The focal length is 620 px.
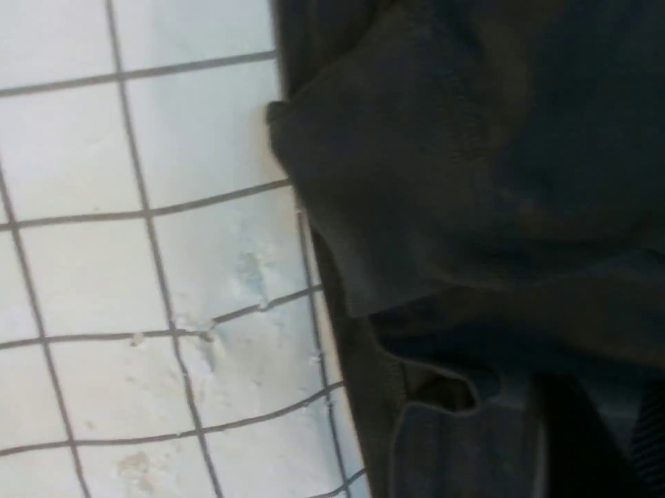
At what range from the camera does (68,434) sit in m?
0.228

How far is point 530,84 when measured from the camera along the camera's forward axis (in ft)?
0.658

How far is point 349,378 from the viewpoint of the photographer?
229 mm

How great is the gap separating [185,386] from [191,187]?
7.2 cm

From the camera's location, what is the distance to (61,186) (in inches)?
7.88

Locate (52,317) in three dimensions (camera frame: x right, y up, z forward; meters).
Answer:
(-0.092, -0.023, 0.214)

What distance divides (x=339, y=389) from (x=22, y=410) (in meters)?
0.109

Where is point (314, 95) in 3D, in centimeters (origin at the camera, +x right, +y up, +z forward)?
(-0.6, 4.7, 19.3)

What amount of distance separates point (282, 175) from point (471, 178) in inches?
2.46

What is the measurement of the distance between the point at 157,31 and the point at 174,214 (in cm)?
5.5

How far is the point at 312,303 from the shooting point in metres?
0.219

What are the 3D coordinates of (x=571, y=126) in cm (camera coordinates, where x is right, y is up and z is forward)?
(8.0, 4.1, 20.7)

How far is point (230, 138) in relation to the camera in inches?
7.80

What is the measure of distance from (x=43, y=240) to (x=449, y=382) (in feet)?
0.485

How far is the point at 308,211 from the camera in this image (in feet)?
0.673

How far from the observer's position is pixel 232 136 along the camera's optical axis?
19.8 cm

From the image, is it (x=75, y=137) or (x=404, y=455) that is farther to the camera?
(x=404, y=455)

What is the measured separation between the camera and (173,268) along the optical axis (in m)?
0.211

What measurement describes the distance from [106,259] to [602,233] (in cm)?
16.9
